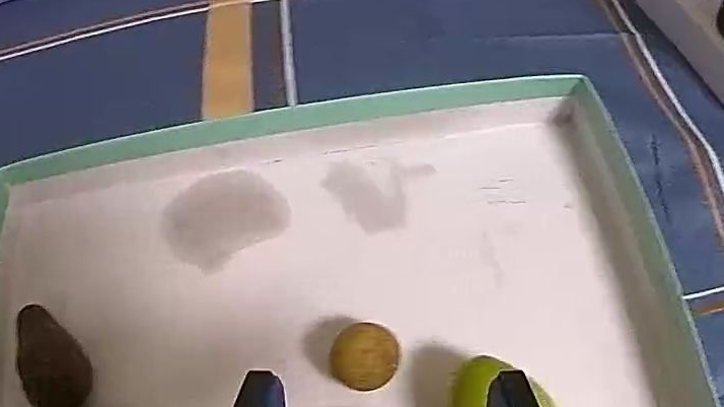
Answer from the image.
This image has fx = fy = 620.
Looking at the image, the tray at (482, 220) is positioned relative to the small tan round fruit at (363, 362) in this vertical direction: up.
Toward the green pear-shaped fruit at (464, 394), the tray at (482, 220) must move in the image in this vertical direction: down.
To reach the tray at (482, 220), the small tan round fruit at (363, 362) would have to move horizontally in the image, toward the right.
